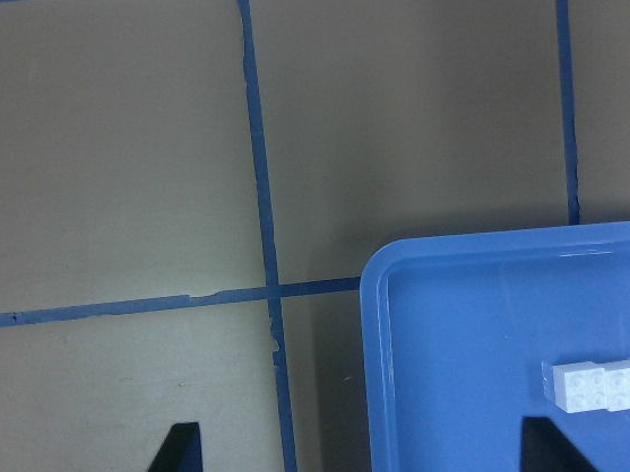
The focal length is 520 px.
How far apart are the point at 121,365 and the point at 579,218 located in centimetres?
37.3

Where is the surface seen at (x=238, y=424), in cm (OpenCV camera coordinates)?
(-6.0, 14.6, 40.5)

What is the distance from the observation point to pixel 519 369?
0.412 meters

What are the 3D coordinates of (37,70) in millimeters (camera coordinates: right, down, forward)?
(-204, -122, 388)

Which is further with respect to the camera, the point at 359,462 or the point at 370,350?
the point at 359,462

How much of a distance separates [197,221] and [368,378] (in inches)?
6.75

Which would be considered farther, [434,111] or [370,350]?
[434,111]

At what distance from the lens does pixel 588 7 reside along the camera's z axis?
1.329 ft

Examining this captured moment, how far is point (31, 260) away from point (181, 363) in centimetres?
13.6

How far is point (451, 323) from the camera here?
0.408 m

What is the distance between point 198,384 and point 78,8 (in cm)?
29.4

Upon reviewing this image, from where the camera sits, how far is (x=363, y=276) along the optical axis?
36.9 centimetres

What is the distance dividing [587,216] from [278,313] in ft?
0.832

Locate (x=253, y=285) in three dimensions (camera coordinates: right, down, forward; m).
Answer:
(-0.047, 0.038, 0.401)

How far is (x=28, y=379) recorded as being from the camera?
0.396m

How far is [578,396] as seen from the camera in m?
0.394

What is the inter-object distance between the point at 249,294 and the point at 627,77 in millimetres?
338

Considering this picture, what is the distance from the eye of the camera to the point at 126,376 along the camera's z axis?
399mm

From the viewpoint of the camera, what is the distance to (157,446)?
40.3cm

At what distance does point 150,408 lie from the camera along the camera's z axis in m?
0.401
